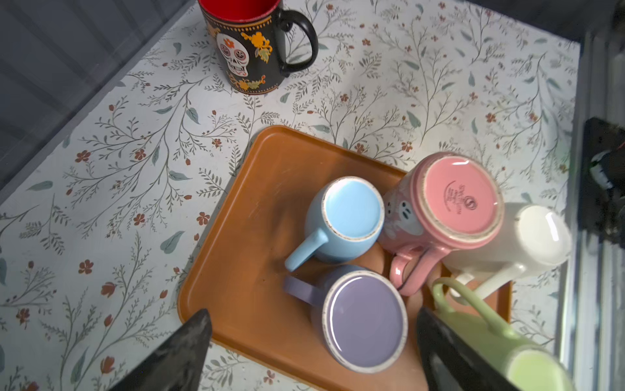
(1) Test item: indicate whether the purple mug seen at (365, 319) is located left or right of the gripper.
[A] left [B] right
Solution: B
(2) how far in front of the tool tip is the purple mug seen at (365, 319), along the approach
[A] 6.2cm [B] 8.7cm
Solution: A
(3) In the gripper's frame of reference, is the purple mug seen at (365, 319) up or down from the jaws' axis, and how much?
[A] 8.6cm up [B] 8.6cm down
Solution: B
